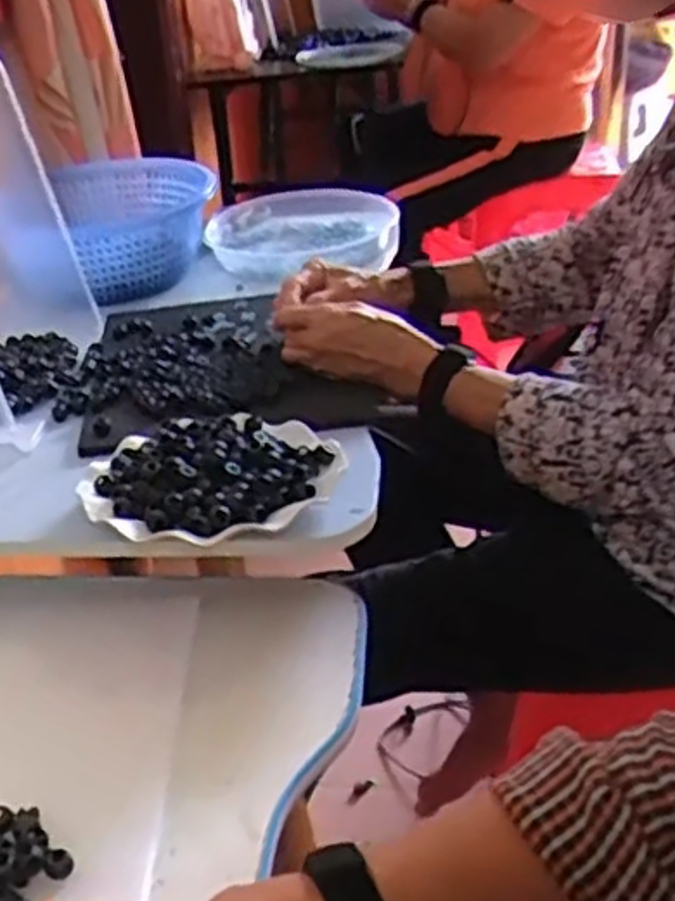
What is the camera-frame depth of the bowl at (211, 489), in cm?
70.6
